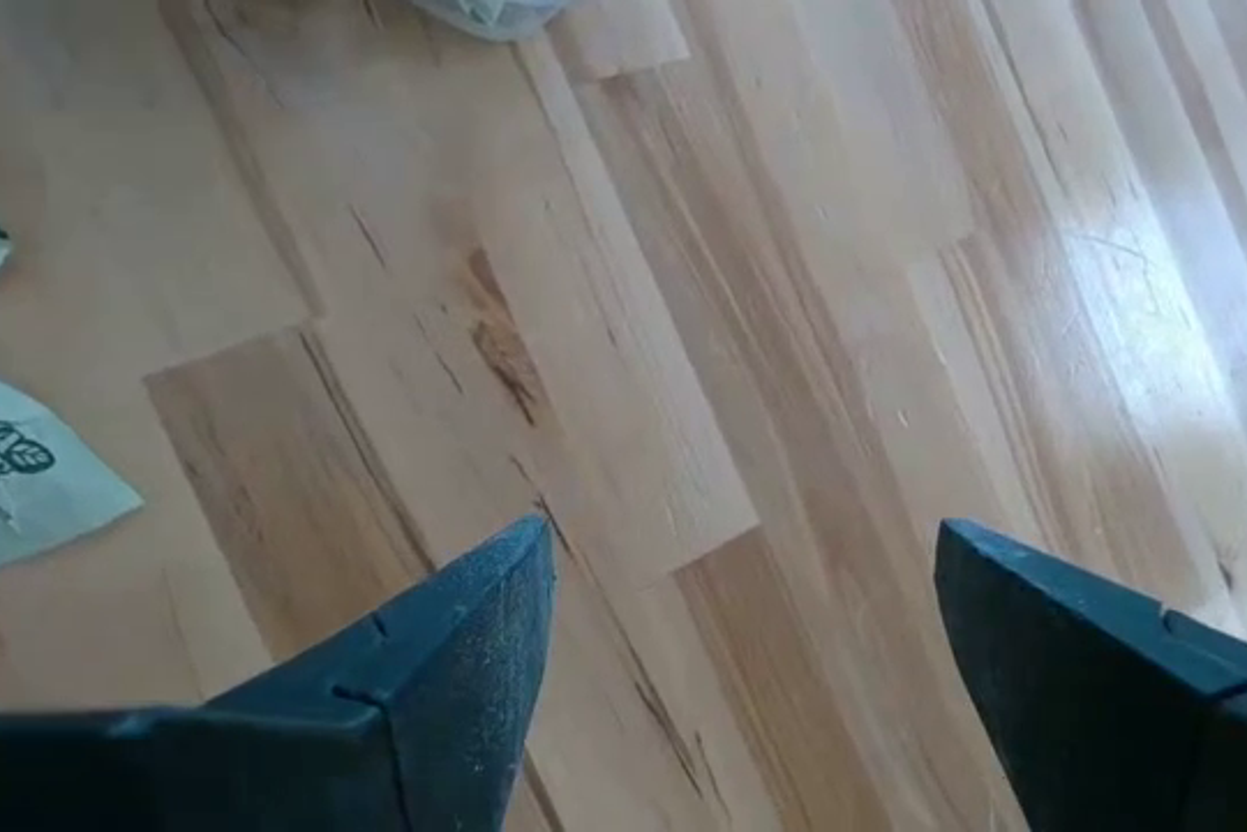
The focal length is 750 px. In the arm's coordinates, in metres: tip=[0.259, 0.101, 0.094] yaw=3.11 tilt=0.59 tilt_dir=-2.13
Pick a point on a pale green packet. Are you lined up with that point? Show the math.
Pale green packet: at (28, 493)
Where the gripper would land: (596, 536)
Error right in the picture ≈ -0.128 m
Error up in the picture ≈ 0.009 m
Picture right, in the arm's axes = (cos(yaw), sin(yaw)) = (cos(3.11), sin(3.11)) = (-1.000, 0.032)
Picture up, in the arm's axes = (-sin(yaw), cos(yaw)) = (-0.032, -1.000)
Move = error right * picture right + error up * picture up = -0.128 * (-1.000, 0.032) + 0.009 * (-0.032, -1.000) = (0.128, -0.013) m
New position = tip + move = (0.259, 0.101) + (0.128, -0.013) = (0.387, 0.088) m
Distance to move = sqrt(0.128^2 + (-0.013)^2) = 0.129 m
Lined up (within 0.02 m)? 0.129 >= 0.02, so no
